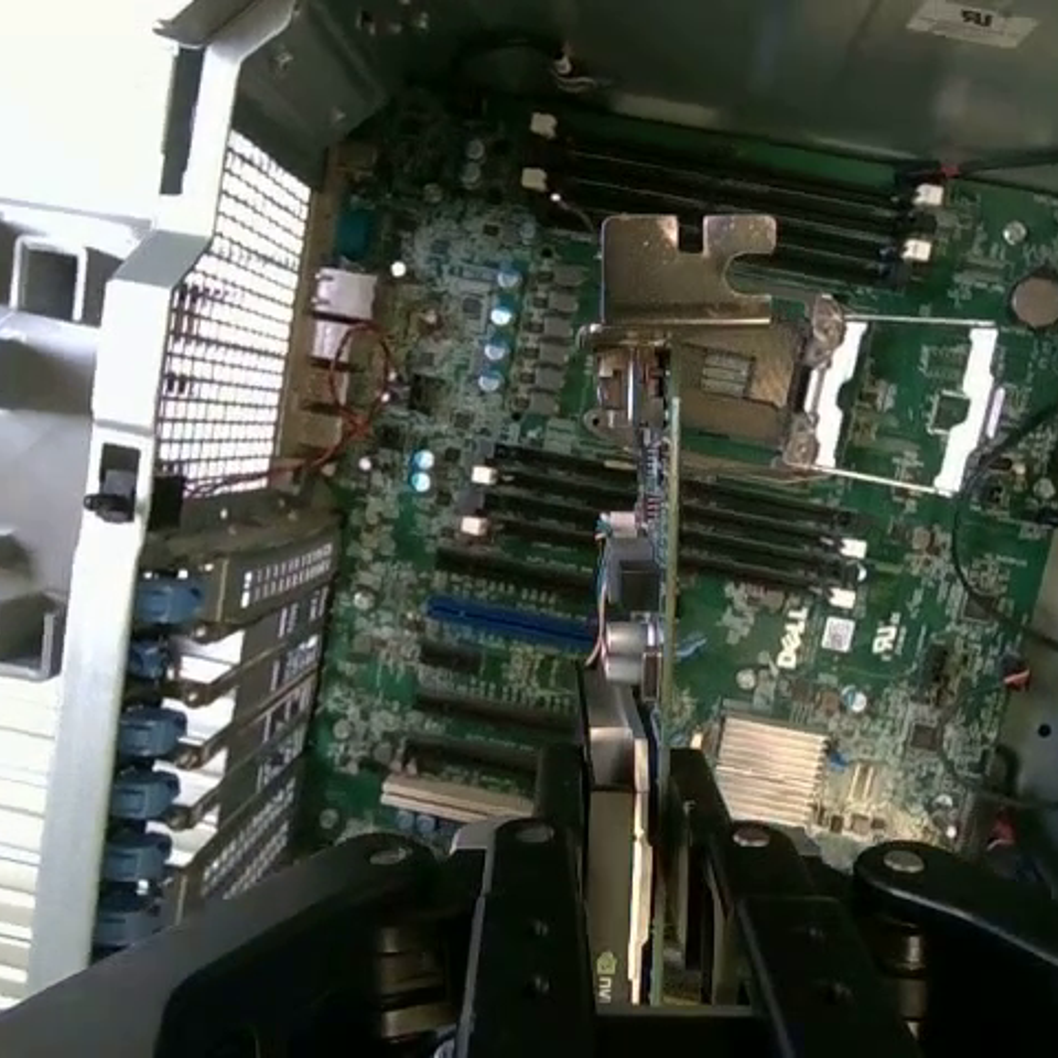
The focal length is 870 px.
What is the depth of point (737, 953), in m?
0.089
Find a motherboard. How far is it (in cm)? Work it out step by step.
Pixel: (845, 682)
Edges: (332, 466), (1050, 531)
Apparent size = sqrt((1050 - 332)^2 + (531 - 466)^2) = 721 px
Real size: about 29.2 cm
Depth = focal length * real size / apparent size = 870 * 29.2 / 721 = 35.2 cm
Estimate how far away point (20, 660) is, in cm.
36.6
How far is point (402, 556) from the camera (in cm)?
36.6
